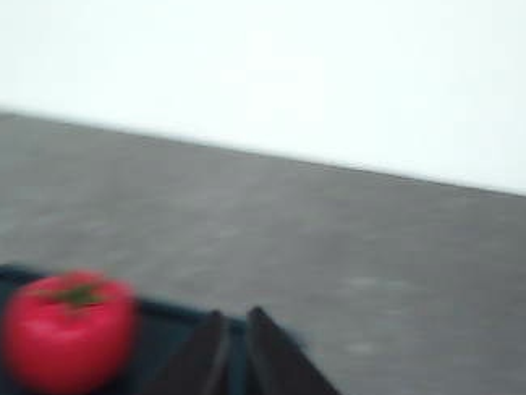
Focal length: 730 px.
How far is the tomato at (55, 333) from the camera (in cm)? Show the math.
Actual span ≈ 8.1 cm
Opposite edges: (0, 333), (133, 333)
Apparent span = 133 - 0 = 133 px
Depth = focal length × actual span / apparent span = 730 × 8.1 / 133 = 44.5 cm
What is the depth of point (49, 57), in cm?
81.4
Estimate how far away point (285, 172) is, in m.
0.743
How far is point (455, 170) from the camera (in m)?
0.726
